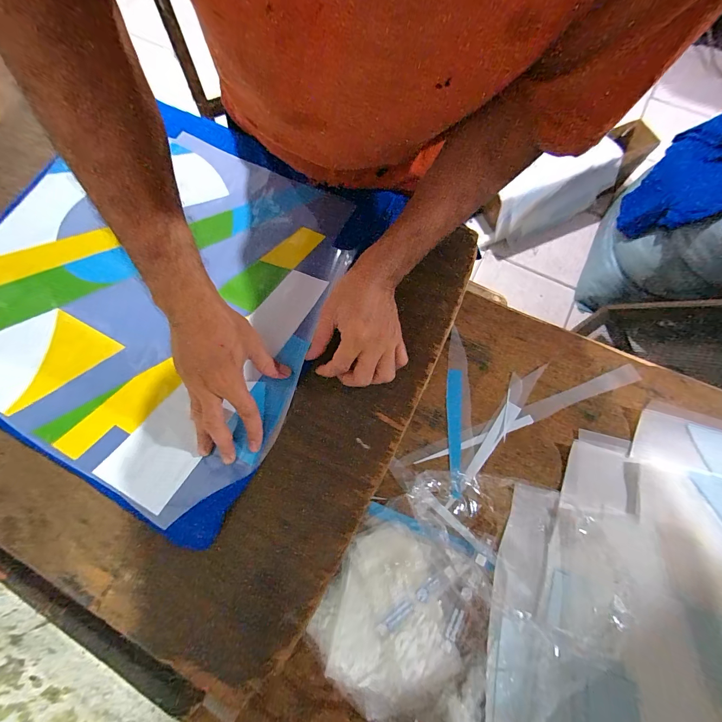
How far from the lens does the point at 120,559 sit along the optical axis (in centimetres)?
35.7

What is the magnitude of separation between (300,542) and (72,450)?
292 millimetres

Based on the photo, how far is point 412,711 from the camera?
0.321 metres

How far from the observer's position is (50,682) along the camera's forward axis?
0.319 metres

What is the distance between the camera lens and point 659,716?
0.309m

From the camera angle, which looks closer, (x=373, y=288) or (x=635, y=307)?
(x=373, y=288)

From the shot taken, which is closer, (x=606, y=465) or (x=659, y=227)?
(x=606, y=465)

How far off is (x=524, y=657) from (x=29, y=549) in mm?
549

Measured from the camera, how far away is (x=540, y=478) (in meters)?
0.388

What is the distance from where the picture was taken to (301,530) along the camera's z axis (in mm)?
357

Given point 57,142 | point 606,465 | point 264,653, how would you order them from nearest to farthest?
point 57,142 < point 264,653 < point 606,465

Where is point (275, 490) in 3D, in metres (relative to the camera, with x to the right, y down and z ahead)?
(-0.097, 0.147, 0.369)

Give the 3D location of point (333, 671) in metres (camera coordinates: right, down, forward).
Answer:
(-0.029, 0.329, 0.344)

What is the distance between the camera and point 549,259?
1469 millimetres

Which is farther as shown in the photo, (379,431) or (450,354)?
(450,354)

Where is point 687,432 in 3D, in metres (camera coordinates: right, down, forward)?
(0.389, 0.085, 0.387)

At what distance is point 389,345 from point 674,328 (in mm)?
1096

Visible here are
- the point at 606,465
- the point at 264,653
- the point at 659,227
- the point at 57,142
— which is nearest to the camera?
the point at 57,142

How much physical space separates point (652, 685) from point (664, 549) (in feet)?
0.412

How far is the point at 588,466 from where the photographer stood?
38.8cm

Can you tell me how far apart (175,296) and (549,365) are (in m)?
0.440

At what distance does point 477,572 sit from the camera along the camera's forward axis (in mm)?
362

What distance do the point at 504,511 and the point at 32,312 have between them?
0.660 metres
